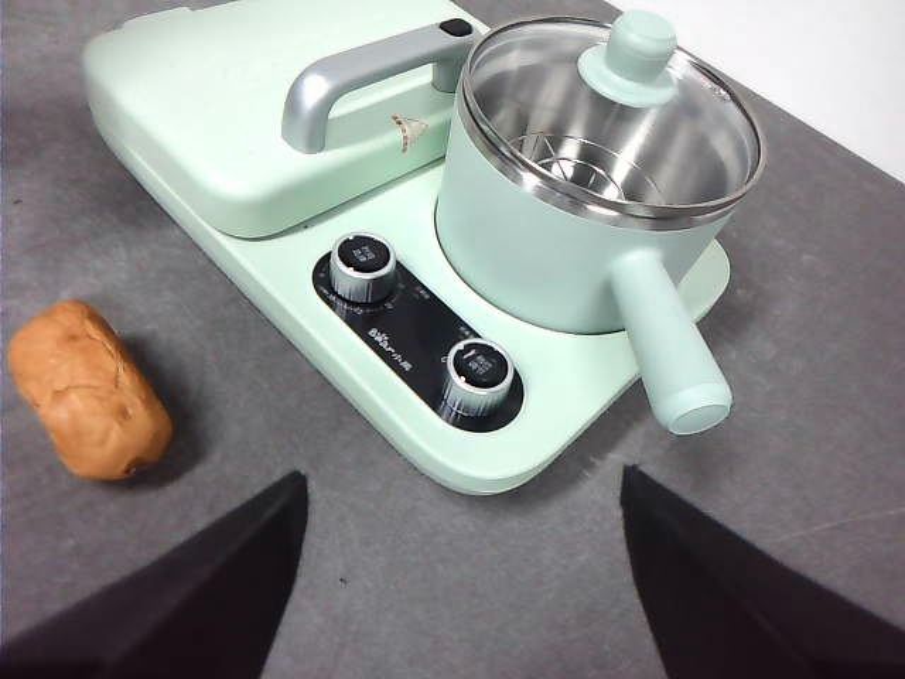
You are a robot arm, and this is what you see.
Prompt: Which is farther from the spot the photo was taken from, the orange-brown potato or the steel handle?
Response: The steel handle.

Prompt: Tell me the actual length of the orange-brown potato. No need to be exact. Say it as you would aloud.
Response: Nine centimetres.

